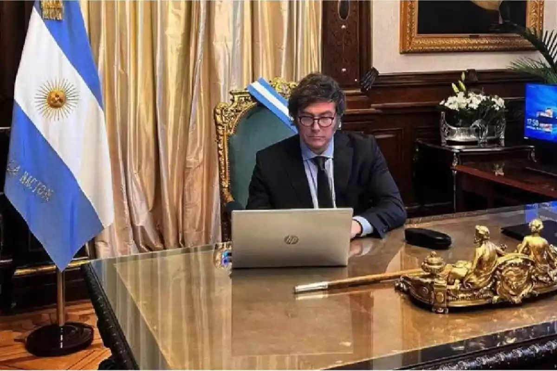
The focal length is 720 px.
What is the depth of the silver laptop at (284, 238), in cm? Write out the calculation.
Opposite edges: (231, 239), (350, 236)
Real span ≈ 29.3 cm
Span in the image = sqrt((350 - 231)^2 + (239 - 236)^2) = 119 px
Distance from the camera = focal length * real span / span in the image = 720 * 29.3 / 119 = 177.3 cm
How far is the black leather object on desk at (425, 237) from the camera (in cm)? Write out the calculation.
Opposite edges: (404, 233), (451, 243)
Real span ≈ 13.8 cm
Span in the image = sqrt((451 - 404)^2 + (243 - 233)^2) = 48 px
Distance from the camera = focal length * real span / span in the image = 720 * 13.8 / 48 = 207.0 cm
